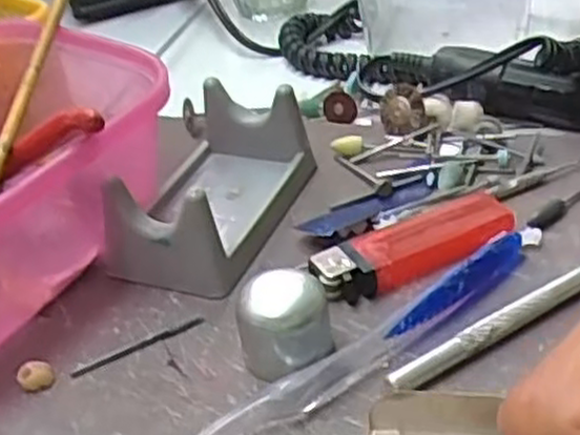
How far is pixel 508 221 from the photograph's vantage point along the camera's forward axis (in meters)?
0.31

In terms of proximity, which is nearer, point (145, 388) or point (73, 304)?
point (145, 388)

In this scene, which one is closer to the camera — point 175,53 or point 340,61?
point 340,61

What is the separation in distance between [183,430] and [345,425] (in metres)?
0.05

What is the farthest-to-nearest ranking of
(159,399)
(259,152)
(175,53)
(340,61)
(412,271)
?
(175,53)
(340,61)
(259,152)
(412,271)
(159,399)

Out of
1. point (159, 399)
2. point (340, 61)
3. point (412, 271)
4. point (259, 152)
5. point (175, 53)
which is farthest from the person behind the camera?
point (175, 53)

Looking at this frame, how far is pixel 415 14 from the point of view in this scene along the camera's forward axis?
48.4 cm

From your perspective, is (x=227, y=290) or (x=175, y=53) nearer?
(x=227, y=290)

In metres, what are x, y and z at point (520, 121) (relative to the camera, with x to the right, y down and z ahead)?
(0.109, -0.045, 0.386)

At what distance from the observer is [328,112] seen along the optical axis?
15.95 inches

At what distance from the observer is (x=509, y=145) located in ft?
1.18

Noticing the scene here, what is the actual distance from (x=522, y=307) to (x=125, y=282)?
149mm

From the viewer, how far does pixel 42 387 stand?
277mm

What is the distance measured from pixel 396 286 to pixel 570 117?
135 millimetres

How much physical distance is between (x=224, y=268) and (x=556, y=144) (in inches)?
6.42

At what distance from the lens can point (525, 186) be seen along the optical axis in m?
0.34

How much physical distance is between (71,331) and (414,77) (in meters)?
0.22

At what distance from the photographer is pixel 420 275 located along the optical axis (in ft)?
0.99

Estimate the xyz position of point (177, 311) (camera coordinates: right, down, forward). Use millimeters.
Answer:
(-41, 35, 302)

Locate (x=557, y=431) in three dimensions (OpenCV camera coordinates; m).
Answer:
(0.043, 0.034, 0.131)

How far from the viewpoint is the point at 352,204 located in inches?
13.46

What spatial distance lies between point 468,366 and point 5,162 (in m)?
0.19

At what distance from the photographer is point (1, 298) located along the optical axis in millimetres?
310
